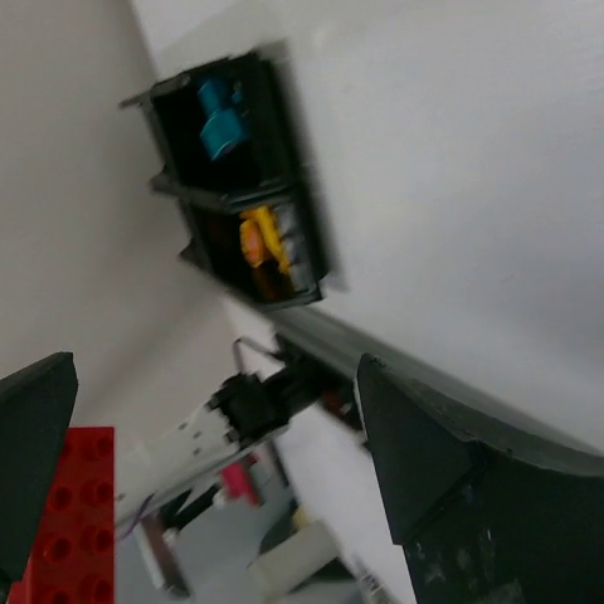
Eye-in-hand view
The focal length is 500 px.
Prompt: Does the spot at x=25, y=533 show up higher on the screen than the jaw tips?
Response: No

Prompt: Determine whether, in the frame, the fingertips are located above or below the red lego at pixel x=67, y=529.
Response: Above

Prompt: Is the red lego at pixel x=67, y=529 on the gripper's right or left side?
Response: Left

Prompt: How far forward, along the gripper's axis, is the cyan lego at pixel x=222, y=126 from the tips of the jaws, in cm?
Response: Approx. 38.0cm

